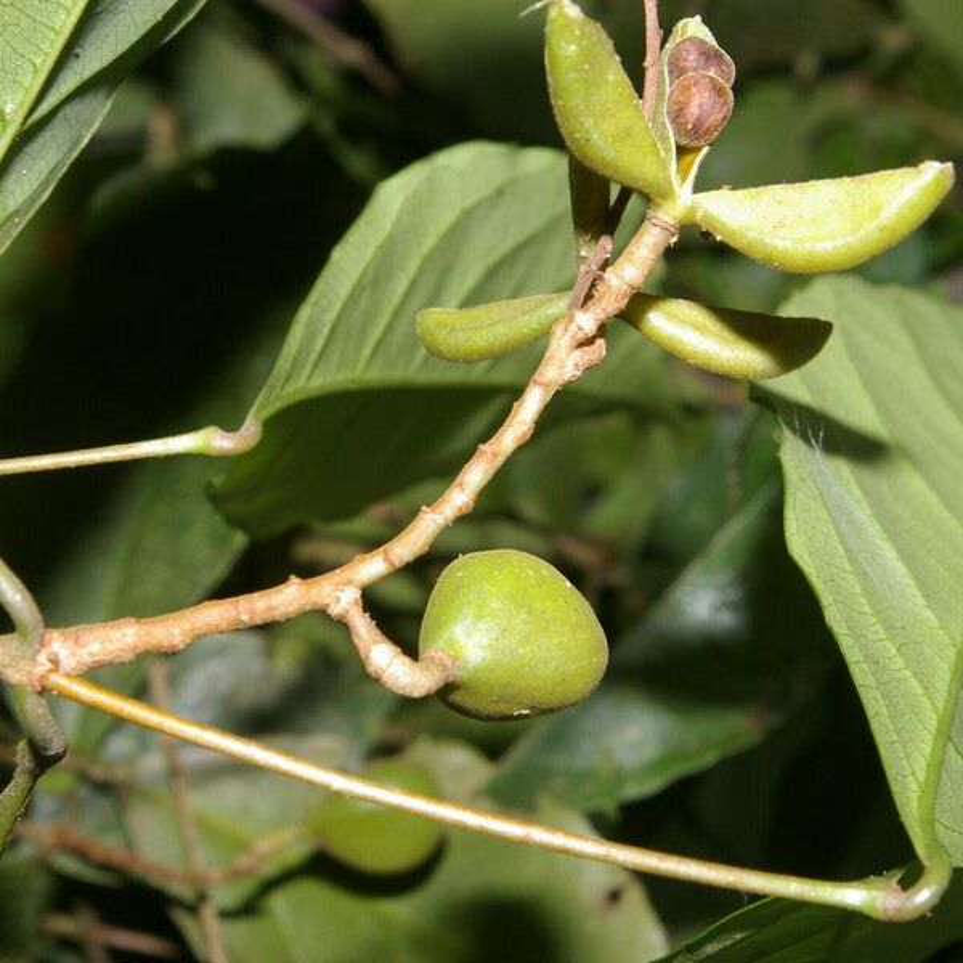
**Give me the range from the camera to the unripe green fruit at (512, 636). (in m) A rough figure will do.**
0.16 m

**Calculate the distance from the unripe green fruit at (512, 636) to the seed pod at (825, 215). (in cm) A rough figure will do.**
4 cm

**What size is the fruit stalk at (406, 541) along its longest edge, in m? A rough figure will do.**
0.06 m

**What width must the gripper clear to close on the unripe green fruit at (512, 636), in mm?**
15 mm

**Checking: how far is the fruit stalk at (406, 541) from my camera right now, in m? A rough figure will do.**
0.17 m

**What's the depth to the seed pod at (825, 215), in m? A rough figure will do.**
0.16 m

